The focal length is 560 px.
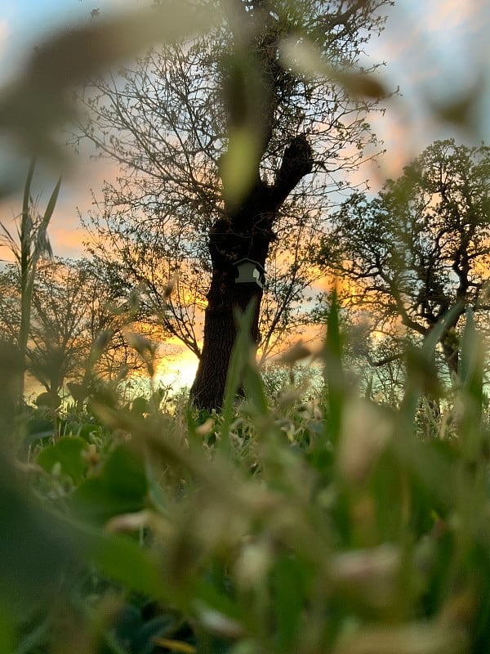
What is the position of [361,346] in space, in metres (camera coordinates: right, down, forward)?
(0.08, 0.01, 0.37)

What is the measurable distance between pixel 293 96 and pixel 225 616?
6198 millimetres

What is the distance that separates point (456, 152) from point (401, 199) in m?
8.03

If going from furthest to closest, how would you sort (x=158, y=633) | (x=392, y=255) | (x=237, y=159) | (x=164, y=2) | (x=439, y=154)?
(x=439, y=154) → (x=237, y=159) → (x=164, y=2) → (x=158, y=633) → (x=392, y=255)

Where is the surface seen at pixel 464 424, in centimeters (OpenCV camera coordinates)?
(10, 4, 25)

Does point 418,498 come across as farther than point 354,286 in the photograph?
No

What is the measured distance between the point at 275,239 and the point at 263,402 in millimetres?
6430

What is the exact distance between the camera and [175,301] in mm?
7152

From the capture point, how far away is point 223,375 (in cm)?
601

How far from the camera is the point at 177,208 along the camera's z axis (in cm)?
605

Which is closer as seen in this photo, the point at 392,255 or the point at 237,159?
the point at 392,255

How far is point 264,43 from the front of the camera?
5.55m

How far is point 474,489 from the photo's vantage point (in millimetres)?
273

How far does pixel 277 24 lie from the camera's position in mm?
5426

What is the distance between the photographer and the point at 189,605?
0.21 meters

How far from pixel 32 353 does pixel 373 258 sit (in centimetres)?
788

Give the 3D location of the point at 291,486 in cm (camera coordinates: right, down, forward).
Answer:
(2, 7, 24)

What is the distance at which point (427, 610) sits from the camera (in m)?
0.25

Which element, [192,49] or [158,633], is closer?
[158,633]

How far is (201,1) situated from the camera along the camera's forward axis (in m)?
5.23

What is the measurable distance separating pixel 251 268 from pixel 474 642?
564 centimetres

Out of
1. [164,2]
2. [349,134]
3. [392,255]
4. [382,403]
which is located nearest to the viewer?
[392,255]

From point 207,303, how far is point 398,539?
7.04m
